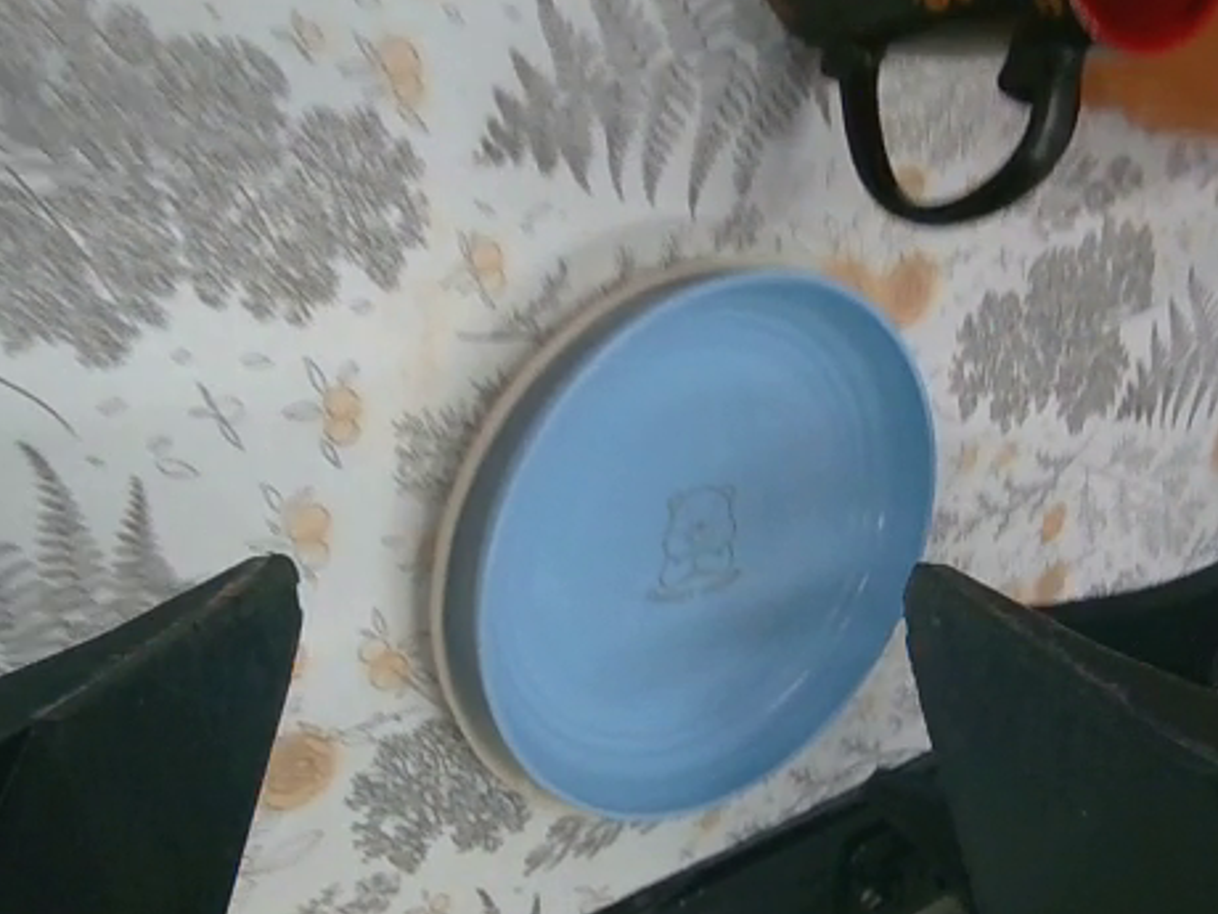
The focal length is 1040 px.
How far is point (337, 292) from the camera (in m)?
0.288
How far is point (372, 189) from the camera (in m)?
0.285
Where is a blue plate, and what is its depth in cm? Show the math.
Position in the image: (710, 517)
Opposite edges: (607, 815), (796, 272)
Size in the image = sqrt((796 - 607)**2 + (815 - 272)**2) = 575 px
Actual size ~ 19.4 cm
Depth = focal length * actual size / size in the image = 1040 * 19.4 / 575 = 35.1 cm
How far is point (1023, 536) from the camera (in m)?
0.523
